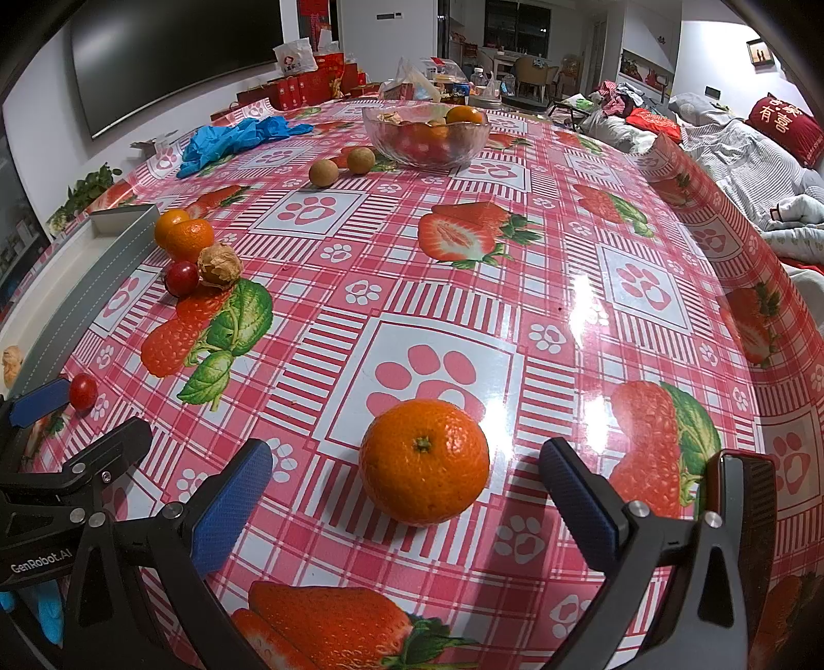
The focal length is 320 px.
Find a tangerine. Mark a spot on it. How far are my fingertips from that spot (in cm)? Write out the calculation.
Where the fingertips would meet: pixel (406, 439), depth: about 12.9 cm
Tangerine: pixel (424, 462), depth: about 7.7 cm
Forward = object depth - fingertip depth = 7.7 - 12.9 = -5.2 cm
Right of the fingertips: about 0.4 cm
Down from the fingertips: about -0.9 cm
Total distance = sqrt(forward^2 + right^2 + down^2) = sqrt((-5.2)^2 + 0.4^2 + (-0.9)^2) = 5.3 cm
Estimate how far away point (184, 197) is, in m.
0.271
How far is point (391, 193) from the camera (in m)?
0.228
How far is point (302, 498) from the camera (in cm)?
10.3
